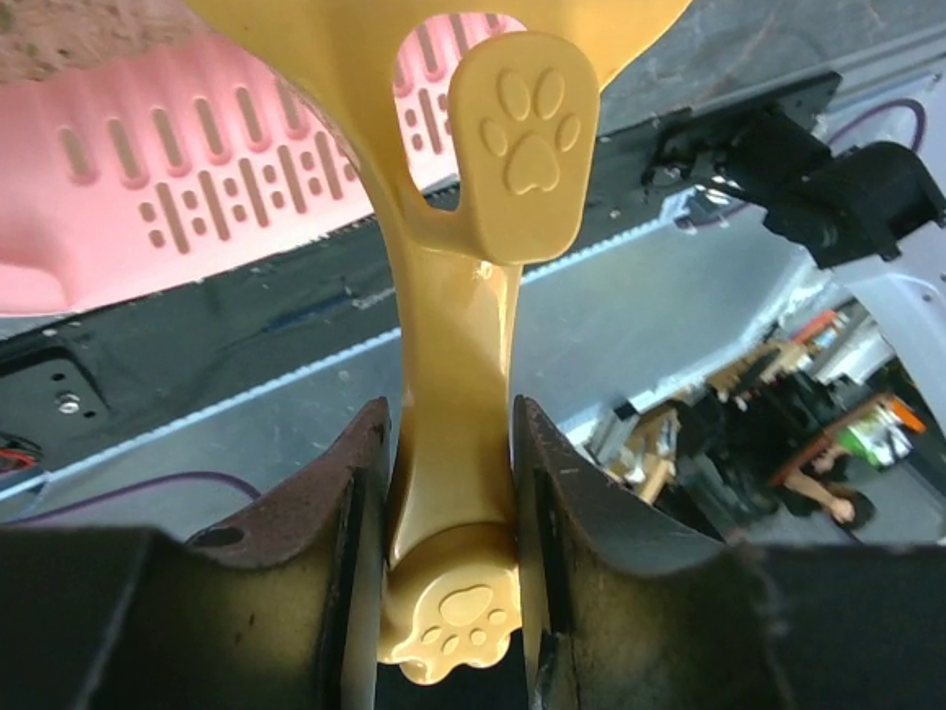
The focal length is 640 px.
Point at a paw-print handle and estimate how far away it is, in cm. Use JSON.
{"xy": [526, 90], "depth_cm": 8.2}
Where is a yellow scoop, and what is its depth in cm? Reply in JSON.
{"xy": [323, 8], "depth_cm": 8.3}
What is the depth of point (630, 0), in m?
0.10
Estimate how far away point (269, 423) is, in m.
0.48
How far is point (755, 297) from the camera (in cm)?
86.8
